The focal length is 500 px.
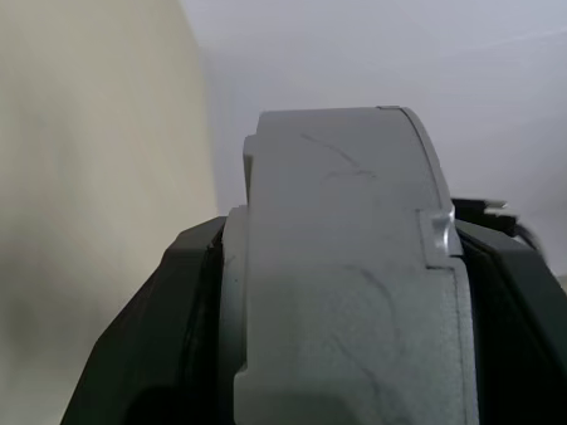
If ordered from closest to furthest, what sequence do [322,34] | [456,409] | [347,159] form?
1. [456,409]
2. [347,159]
3. [322,34]

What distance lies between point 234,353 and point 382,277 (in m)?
0.024

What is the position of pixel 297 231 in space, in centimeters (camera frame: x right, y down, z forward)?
(0.2, 0.3, 7.1)

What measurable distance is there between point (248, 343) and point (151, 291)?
0.054 ft

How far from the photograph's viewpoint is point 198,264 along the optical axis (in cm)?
7.5

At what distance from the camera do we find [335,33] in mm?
843

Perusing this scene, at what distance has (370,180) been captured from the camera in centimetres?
7.8

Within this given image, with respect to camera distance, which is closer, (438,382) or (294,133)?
(438,382)

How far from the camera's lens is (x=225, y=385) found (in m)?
0.070

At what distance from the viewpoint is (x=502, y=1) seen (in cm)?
82.2

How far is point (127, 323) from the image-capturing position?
2.62 inches

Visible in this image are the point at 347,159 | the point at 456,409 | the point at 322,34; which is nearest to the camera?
the point at 456,409

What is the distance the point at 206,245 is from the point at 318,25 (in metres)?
0.815

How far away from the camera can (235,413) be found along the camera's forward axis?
62mm

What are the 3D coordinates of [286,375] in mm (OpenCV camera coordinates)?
(0, 20, 63)

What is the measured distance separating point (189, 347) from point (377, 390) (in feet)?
0.079

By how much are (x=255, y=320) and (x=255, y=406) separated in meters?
0.011

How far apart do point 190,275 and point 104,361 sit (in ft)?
0.054

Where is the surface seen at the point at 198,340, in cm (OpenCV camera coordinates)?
(-1.1, 1.7, 6.5)

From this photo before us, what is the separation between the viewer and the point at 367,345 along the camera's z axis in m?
0.064

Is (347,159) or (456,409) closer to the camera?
(456,409)

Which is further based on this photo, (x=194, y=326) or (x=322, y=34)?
(x=322, y=34)

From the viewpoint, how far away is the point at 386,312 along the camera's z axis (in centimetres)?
6.6
